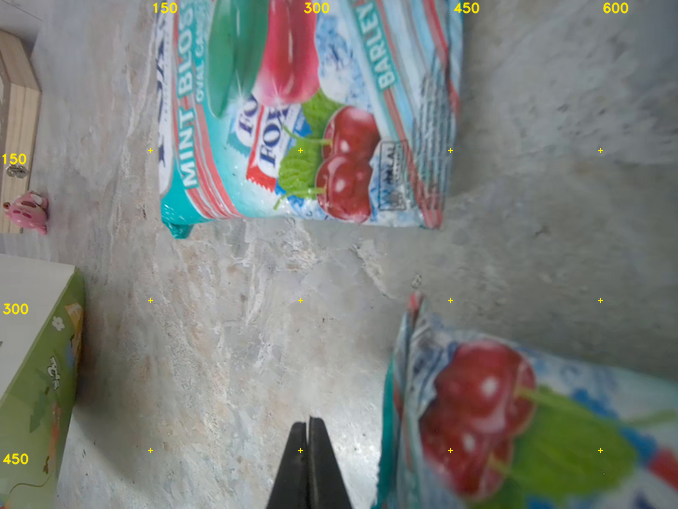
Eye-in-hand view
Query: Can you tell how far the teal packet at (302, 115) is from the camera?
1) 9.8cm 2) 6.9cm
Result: 1
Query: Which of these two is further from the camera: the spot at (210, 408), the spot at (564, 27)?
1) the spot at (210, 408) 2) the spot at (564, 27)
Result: 1
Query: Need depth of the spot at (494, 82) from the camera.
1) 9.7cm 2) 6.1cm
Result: 1
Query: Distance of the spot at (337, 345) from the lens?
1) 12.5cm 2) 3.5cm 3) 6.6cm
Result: 1
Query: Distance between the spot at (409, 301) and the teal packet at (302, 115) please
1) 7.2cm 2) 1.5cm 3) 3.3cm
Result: 1
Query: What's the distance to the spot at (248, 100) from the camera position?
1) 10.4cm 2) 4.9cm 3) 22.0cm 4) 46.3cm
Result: 1
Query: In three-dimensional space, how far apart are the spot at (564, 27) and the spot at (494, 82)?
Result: 1.7cm
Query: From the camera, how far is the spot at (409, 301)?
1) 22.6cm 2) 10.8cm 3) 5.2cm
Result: 2
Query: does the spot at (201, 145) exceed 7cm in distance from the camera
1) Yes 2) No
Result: 1
